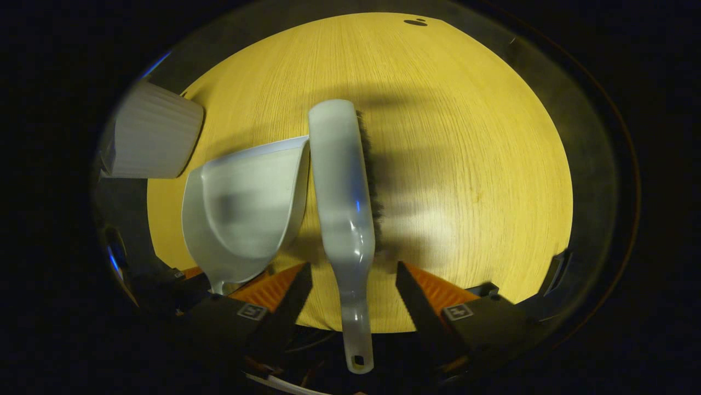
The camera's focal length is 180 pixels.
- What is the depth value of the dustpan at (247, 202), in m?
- 0.18 m, roughly.
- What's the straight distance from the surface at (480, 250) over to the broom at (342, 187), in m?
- approx 0.15 m
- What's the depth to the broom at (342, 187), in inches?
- The broom at (342, 187) sits about 5 in away.
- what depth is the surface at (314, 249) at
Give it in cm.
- Depth: 17 cm.
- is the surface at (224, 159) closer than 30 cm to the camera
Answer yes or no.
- Yes.
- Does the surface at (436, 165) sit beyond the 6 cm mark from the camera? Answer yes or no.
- Yes.
